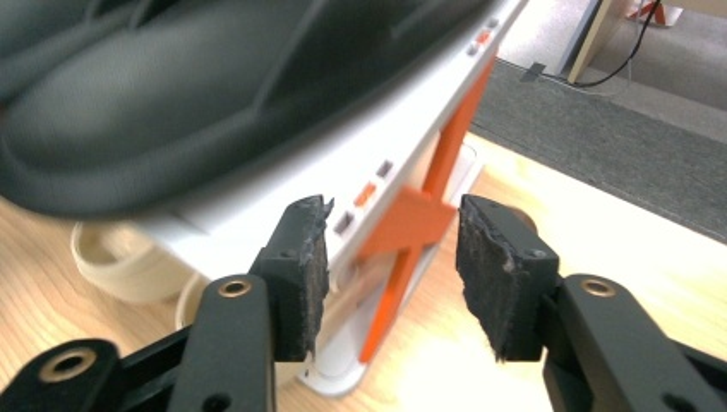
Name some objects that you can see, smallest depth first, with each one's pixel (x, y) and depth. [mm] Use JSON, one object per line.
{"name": "white orange rack", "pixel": [395, 172], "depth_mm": 132}
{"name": "beige bowl", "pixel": [117, 260], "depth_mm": 277}
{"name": "gray carpet", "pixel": [654, 165], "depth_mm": 1148}

